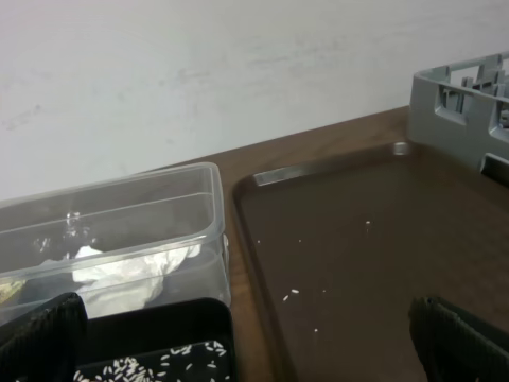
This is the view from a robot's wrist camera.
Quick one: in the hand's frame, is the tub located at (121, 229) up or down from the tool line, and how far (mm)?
135 millimetres down

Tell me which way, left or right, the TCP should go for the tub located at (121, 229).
left

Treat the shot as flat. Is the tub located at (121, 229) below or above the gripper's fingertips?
above

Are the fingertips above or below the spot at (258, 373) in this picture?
above

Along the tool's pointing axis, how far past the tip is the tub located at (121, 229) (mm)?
254 millimetres

